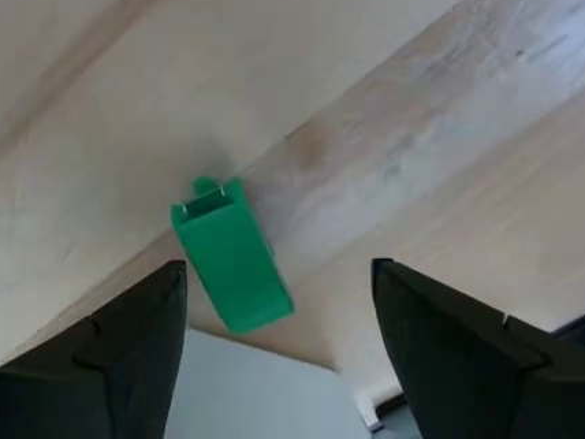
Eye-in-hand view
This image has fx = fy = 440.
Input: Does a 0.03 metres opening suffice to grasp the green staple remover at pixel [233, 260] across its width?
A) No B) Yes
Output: B
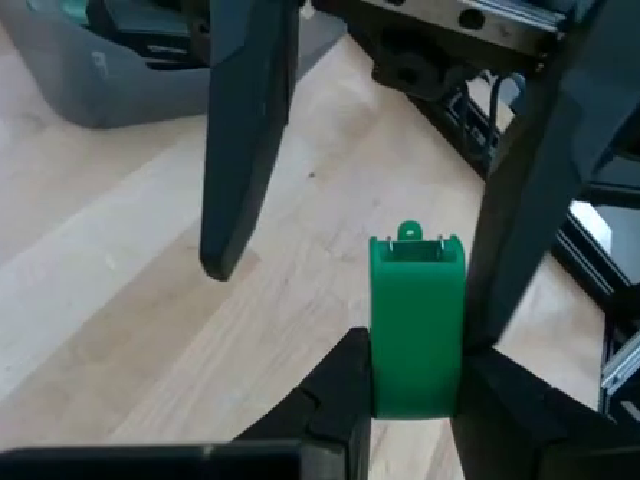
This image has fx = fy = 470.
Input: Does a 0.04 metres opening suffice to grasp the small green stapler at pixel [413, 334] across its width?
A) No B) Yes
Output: B
